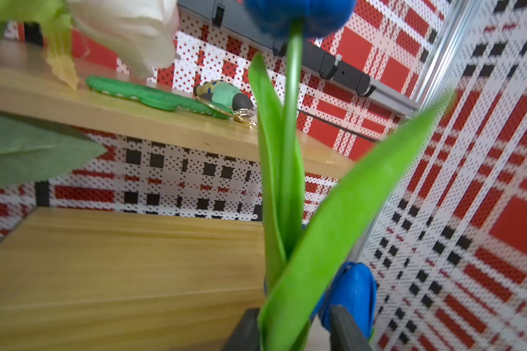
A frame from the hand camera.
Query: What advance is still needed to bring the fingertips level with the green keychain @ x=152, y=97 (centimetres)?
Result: 8.3cm.
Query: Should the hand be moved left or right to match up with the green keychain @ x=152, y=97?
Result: Left.
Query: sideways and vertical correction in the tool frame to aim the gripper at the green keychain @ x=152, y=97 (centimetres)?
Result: 8.7cm to the left; 7.7cm up.
